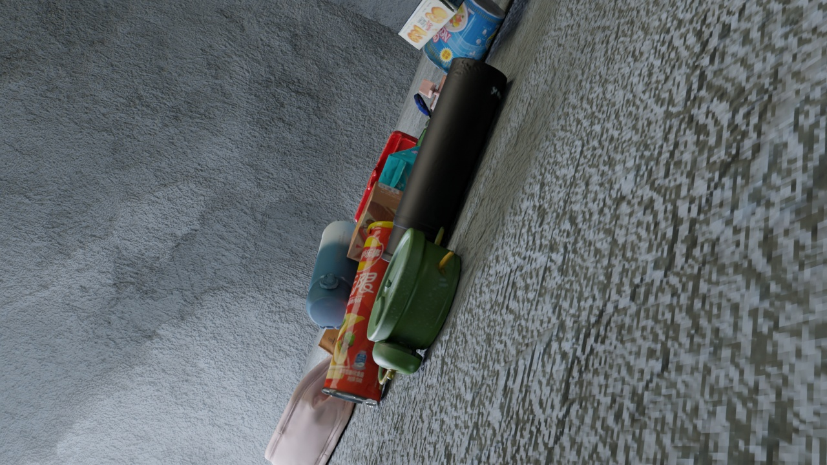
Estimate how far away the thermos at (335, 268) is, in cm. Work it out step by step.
Edges: (346, 221), (320, 327)
True span across the line of sight ≈ 15.4 cm
Span in pixels = sqrt((346 - 320)^2 + (327 - 221)^2) = 109 px
Focal length ≈ 590 px
Distance from the camera = focal length * true span / span in pixels = 590 * 15.4 / 109 = 83.4 cm
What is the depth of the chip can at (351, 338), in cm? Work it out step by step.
Edges: (392, 221), (344, 399)
True span across the line of sight ≈ 22.4 cm
Span in pixels = sqrt((392 - 344)^2 + (399 - 221)^2) = 184 px
Distance from the camera = focal length * true span / span in pixels = 590 * 22.4 / 184 = 71.8 cm
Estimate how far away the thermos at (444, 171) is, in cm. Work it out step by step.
Edges: (466, 57), (389, 260)
True span across the line of sight ≈ 25.2 cm
Span in pixels = sqrt((466 - 389)^2 + (260 - 57)^2) = 217 px
Distance from the camera = focal length * true span / span in pixels = 590 * 25.2 / 217 = 68.5 cm
